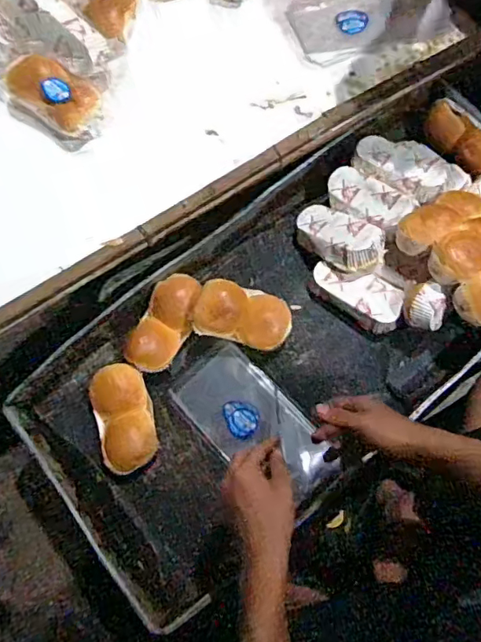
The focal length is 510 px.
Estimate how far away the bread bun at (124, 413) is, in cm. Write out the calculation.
Opposite edges: (112, 363), (136, 471)
Actual size ≈ 14.9 cm
Size in pixels = √((136 − 112)² + (471 − 363)²) = 111 px
Distance from the camera = focal length × actual size / size in pixels = 510 × 14.9 / 111 = 68.5 cm
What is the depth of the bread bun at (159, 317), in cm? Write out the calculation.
Opposite edges: (191, 276), (140, 371)
Actual size ≈ 15.3 cm
Size in pixels = √((191 − 140)² + (371 − 276)²) = 108 px
Distance from the camera = focal length × actual size / size in pixels = 510 × 15.3 / 108 = 72.2 cm
